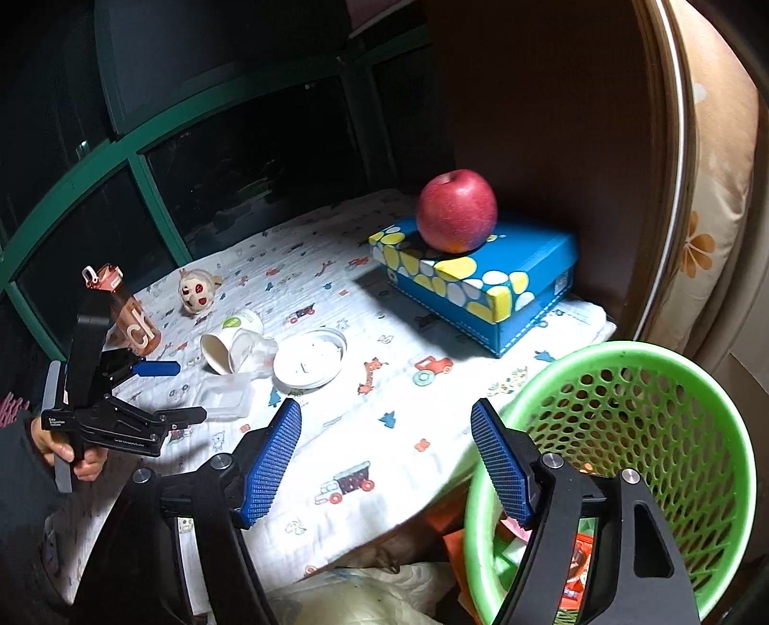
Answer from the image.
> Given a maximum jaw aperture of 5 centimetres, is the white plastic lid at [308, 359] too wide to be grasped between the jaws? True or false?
true
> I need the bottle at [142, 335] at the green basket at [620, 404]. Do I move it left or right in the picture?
right
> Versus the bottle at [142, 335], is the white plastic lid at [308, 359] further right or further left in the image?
right
